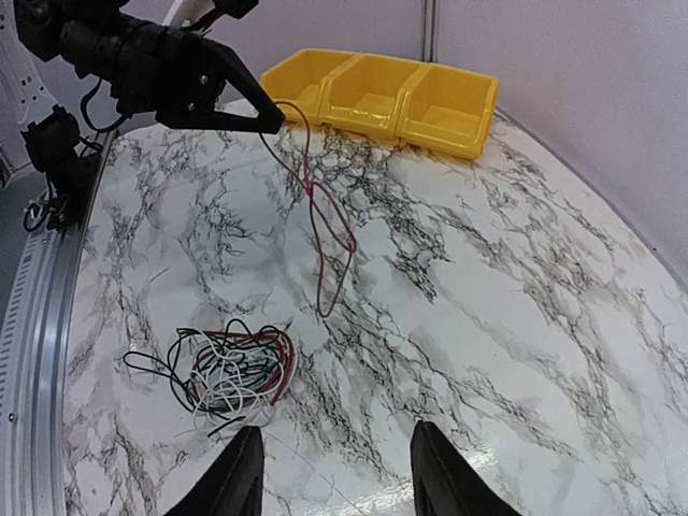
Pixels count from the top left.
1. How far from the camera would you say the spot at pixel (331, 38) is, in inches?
27.8 in
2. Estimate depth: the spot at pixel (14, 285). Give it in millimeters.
388 mm
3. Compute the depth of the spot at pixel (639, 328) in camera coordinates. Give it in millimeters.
296 mm
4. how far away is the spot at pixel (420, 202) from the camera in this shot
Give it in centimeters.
43.7 cm
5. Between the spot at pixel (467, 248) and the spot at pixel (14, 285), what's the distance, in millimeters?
600 mm
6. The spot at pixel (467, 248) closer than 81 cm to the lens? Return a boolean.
True
